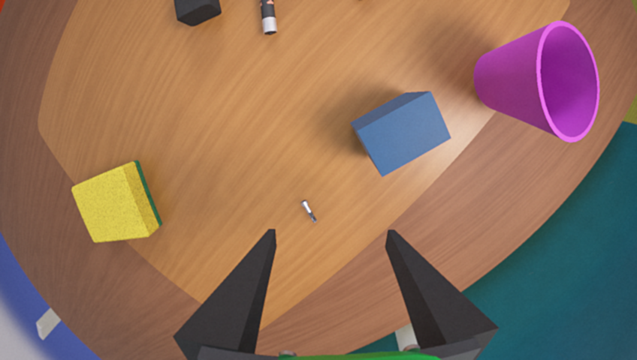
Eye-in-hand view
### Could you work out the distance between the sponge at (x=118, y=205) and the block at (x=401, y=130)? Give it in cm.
25.5

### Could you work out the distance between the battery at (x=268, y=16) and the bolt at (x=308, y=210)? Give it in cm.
15.7

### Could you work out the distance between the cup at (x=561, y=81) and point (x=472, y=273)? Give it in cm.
21.6

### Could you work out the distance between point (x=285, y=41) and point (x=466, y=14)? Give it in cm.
15.4

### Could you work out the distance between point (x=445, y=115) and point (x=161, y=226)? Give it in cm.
29.0

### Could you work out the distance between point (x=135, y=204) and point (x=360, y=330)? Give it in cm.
28.3

